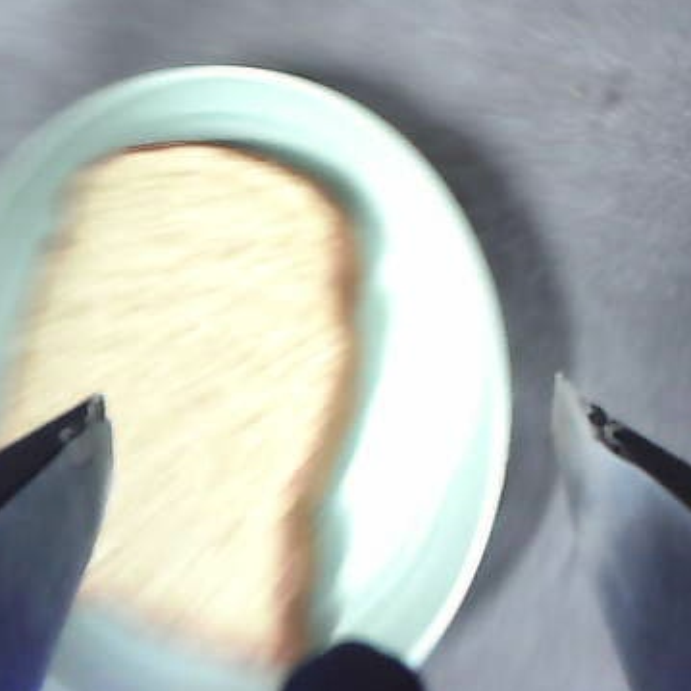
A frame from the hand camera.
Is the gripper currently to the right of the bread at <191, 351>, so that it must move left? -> Yes.
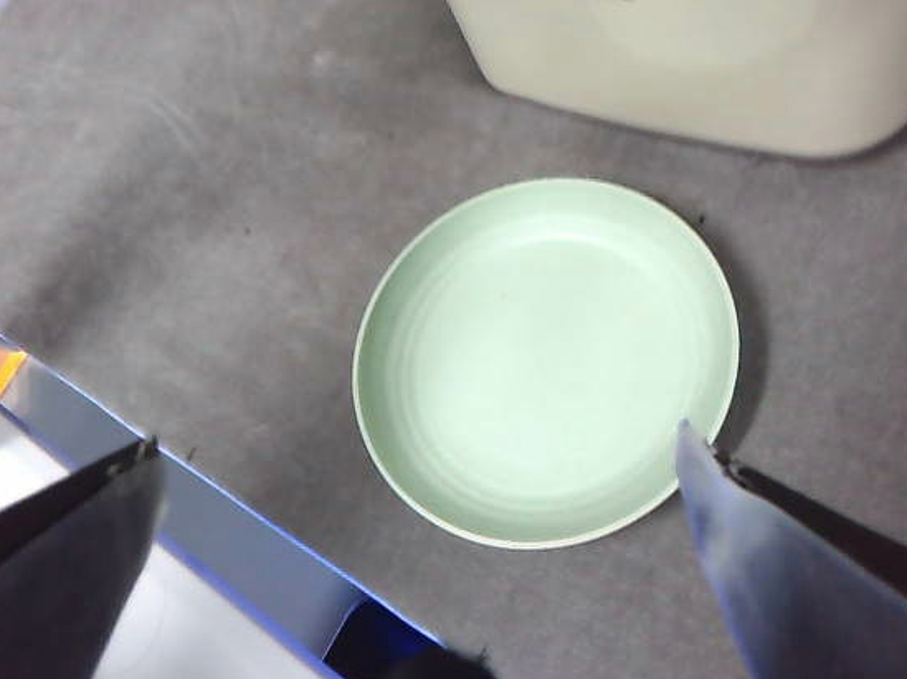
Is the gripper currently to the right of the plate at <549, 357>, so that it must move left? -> No.
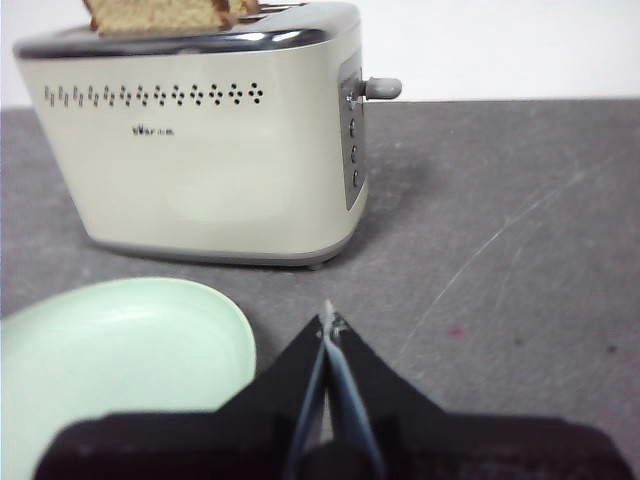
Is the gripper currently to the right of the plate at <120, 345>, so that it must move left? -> Yes.
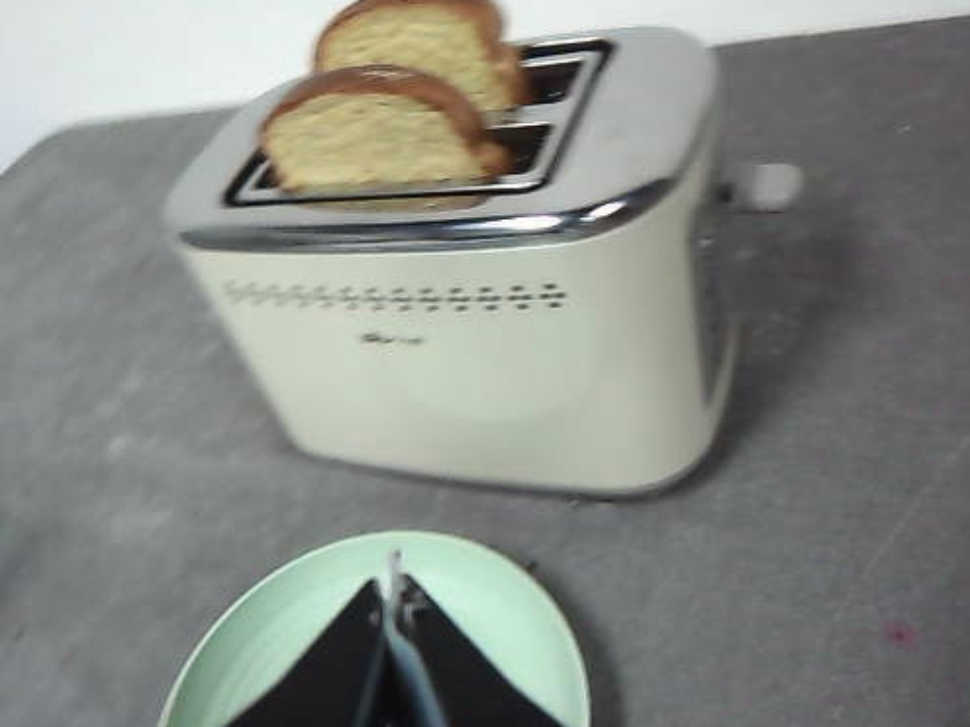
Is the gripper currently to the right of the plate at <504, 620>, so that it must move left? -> No.
